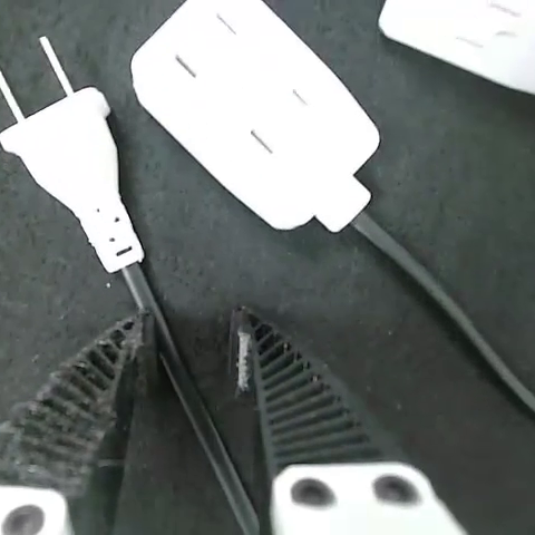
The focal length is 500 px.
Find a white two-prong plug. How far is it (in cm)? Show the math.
Position in the image: (64, 144)
Edge pixels: (40, 184), (108, 127)
Apparent size = sqrt((108 - 40)**2 + (184 - 127)**2) = 89 px
Real size ~ 2.1 cm
Depth = focal length * real size / apparent size = 500 * 2.1 / 89 = 11.8 cm
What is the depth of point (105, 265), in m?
0.119
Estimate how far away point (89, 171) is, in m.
0.115
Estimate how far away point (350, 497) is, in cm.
7.7
